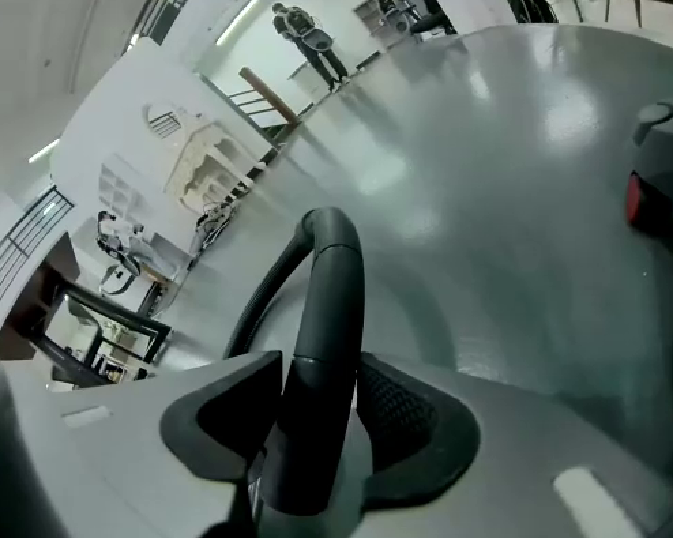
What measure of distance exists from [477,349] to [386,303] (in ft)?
0.37

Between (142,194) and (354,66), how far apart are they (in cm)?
418.7

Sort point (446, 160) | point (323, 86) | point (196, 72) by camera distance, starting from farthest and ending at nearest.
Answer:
point (323, 86), point (196, 72), point (446, 160)

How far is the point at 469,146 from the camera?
0.27 metres

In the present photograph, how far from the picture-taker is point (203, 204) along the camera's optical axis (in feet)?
6.73

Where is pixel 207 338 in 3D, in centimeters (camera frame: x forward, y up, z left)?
(54.8, -21.9, 38.6)

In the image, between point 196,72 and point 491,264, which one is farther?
point 196,72

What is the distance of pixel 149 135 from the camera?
1.56m

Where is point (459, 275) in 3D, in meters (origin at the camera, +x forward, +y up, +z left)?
(0.201, -0.009, -0.129)

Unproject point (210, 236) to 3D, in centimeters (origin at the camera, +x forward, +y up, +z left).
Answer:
(146.6, 25.1, 101.2)

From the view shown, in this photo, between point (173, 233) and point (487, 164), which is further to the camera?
point (173, 233)

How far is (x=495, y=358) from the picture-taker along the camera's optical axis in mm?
144

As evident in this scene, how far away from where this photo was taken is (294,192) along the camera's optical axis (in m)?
0.72

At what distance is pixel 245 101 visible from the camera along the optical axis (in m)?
2.53

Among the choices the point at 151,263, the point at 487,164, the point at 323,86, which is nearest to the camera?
the point at 487,164

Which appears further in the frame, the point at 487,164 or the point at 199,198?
the point at 199,198

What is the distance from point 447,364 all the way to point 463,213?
0.576 feet

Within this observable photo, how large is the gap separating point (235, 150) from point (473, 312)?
2373 millimetres

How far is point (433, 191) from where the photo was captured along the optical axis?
0.921 ft

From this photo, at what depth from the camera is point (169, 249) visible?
2457mm

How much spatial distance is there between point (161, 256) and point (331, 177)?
317.1 cm

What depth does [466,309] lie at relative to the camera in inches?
7.14

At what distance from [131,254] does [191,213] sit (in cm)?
120.0
